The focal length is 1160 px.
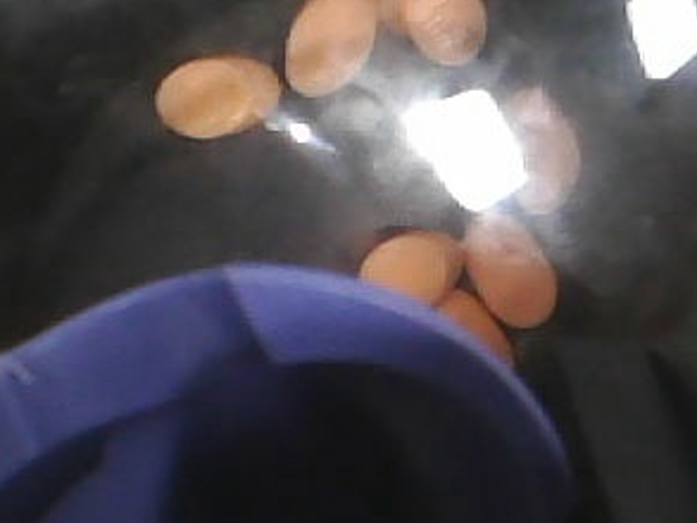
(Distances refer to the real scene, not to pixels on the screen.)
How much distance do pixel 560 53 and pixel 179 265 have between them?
0.291 ft

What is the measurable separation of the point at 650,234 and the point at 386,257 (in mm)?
55

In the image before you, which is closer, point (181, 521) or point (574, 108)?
point (181, 521)

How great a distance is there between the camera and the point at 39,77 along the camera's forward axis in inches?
8.91

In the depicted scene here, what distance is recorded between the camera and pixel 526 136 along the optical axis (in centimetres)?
24.4

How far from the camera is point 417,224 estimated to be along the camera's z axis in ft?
0.836

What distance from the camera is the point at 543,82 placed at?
23.7 centimetres

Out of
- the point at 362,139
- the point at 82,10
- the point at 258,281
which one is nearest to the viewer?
the point at 258,281

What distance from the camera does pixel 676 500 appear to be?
0.312 feet

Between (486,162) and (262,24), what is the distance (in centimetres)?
5.5

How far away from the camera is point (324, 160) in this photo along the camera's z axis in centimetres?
24.4

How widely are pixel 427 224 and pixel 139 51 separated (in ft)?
0.238

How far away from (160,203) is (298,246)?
3.1 centimetres

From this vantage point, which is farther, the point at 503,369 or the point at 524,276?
the point at 524,276

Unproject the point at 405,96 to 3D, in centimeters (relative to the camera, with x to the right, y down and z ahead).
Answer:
(1.2, -3.4, 24.2)

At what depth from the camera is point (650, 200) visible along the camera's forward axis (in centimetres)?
23.1

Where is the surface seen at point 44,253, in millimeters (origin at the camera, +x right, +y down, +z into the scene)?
(-63, -2, 240)

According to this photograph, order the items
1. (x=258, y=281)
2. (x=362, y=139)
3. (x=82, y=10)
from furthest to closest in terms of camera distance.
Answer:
(x=362, y=139) → (x=82, y=10) → (x=258, y=281)

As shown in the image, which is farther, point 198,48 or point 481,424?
point 198,48

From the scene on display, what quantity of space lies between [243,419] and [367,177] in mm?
158

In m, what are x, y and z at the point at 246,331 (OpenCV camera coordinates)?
(-0.008, 0.005, 0.090)

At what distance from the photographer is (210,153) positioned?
239mm

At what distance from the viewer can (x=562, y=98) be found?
0.774ft
